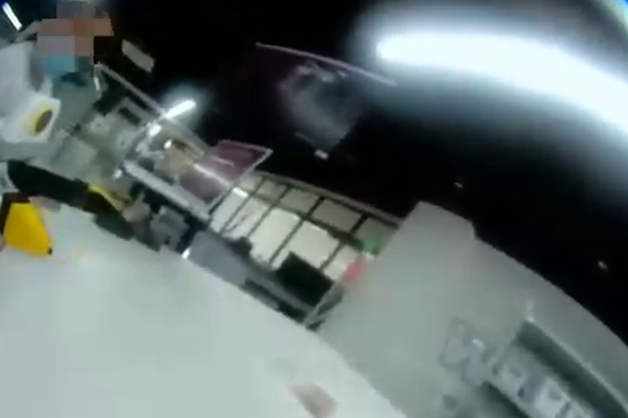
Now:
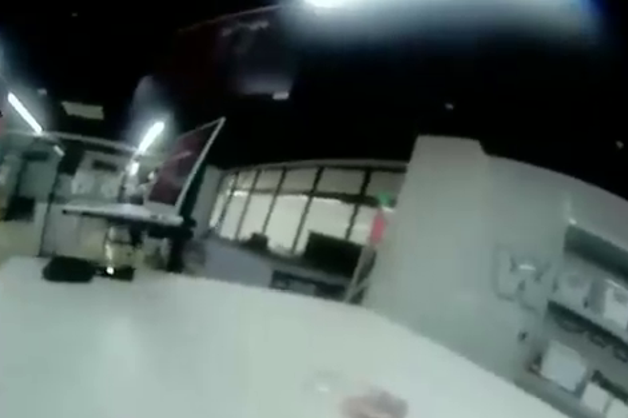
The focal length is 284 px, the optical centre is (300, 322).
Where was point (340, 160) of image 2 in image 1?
[342, 197]
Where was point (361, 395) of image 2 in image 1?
[305, 389]
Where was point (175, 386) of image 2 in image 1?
[198, 340]
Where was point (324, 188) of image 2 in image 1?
[317, 217]
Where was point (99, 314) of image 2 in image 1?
[140, 271]
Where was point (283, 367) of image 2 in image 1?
[259, 354]
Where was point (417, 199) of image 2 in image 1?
[398, 256]
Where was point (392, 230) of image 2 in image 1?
[366, 276]
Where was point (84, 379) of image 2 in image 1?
[144, 315]
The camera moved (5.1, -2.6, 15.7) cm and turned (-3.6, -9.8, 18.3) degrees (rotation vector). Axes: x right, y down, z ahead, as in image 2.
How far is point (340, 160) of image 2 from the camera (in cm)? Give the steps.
Same point in image 1: (342, 197)
Lens distortion: too large to triangulate
Estimated depth ≈ 373.2 cm
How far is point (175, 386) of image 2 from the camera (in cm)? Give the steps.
Same point in image 1: (198, 340)
Lens distortion: too large to triangulate
Estimated depth ≈ 24.1 cm
